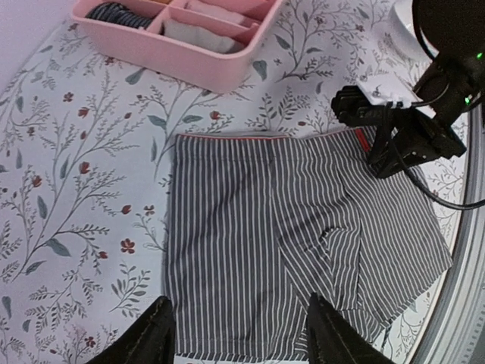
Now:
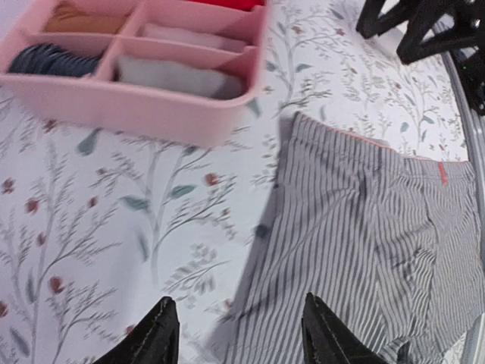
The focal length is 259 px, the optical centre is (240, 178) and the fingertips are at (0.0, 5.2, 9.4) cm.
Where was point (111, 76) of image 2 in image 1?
[158, 31]
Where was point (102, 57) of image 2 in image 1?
[155, 18]
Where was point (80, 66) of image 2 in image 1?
[138, 21]
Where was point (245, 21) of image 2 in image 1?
[263, 6]
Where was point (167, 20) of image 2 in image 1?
out of view
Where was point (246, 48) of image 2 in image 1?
[253, 24]
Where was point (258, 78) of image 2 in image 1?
[253, 44]
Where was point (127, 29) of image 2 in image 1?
[176, 2]
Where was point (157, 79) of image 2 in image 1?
[189, 37]
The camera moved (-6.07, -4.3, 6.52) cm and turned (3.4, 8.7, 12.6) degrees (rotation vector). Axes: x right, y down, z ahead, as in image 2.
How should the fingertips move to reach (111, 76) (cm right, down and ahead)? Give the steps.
Same point in image 1: (158, 31)
Lens distortion: too large to triangulate
Depth ≈ 16.9 cm
Right of the camera ≈ -9.8 cm
Down from the camera ≈ -7.7 cm
From the fingertips = (right, down, depth) - fingertips = (-9.8, -7.7, 16.9) - (0.0, 5.2, 9.4) = (-9.8, -12.9, 7.5) cm
Would the fingertips close on that exact spot? no
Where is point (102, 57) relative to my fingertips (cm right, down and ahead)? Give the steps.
Same point in image 1: (155, 18)
Lens distortion: too large to triangulate
Depth ≈ 18.4 cm
Right of the camera ≈ -11.8 cm
Down from the camera ≈ -10.4 cm
From the fingertips = (right, down, depth) - fingertips = (-11.8, -10.4, 18.4) - (0.0, 5.2, 9.4) = (-11.8, -15.6, 9.0) cm
Would the fingertips close on that exact spot? no
